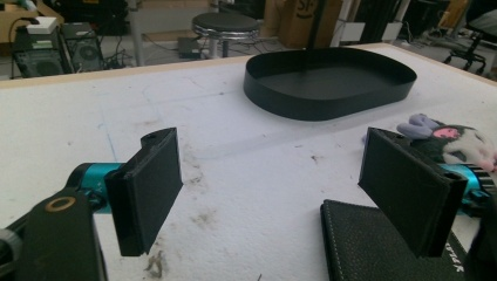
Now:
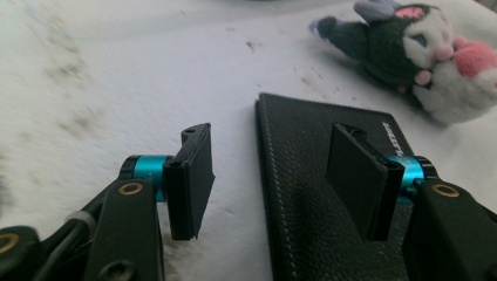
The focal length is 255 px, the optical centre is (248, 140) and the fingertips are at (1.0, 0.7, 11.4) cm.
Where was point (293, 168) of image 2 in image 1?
[353, 262]
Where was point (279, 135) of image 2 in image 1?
[340, 234]
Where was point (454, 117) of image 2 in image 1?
out of view
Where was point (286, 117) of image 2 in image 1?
[345, 219]
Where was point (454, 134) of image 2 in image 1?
out of view
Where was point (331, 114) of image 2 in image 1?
[383, 218]
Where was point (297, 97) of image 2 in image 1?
[354, 203]
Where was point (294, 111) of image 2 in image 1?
[352, 215]
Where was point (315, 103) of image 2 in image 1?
[369, 208]
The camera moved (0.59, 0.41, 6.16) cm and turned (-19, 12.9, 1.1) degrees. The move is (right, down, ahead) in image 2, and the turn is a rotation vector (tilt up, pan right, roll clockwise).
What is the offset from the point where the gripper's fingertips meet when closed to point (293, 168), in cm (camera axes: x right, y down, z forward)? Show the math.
Same point in image 1: (353, 262)
Lens distortion: small
Corrected for the turn = (353, 262) rotated by (19, -12.9, -1.1) degrees = (285, 164)
Disparity in x = 285 − 293 = -8 px, too small to triangulate
Depth ≈ 12.5 cm
Right of the camera = (x − centre x) × depth ÷ focal length = (293 − 248) × 12.5 ÷ 255 = 2.2 cm
Down from the camera = (y − centre y) × depth ÷ focal length = (168 − 140) × 12.5 ÷ 255 = 1.4 cm
Offset = (right, down, depth) − fingertips = (2.2, 1.4, 12.5) − (1.0, 0.7, 11.4) = (1.2, 0.7, 1.1) cm
If I closed now, would that point be between the fingertips? maybe
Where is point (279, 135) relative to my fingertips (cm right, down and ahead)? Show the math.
Same point in image 1: (340, 234)
Lens distortion: small
Corrected for the turn = (340, 234) rotated by (19, -12.9, -1.1) degrees = (276, 142)
Disparity in y = 142 − 135 = 7 px, too small to triangulate
Depth ≈ 14.0 cm
Right of the camera = (x − centre x) × depth ÷ focal length = (279 − 248) × 14.0 ÷ 255 = 1.7 cm
Down from the camera = (y − centre y) × depth ÷ focal length = (135 − 140) × 14.0 ÷ 255 = -0.3 cm
Offset = (right, down, depth) − fingertips = (1.7, -0.3, 14.0) − (1.0, 0.7, 11.4) = (0.7, -1.0, 2.6) cm
If I closed now, would that point be between the fingertips? no
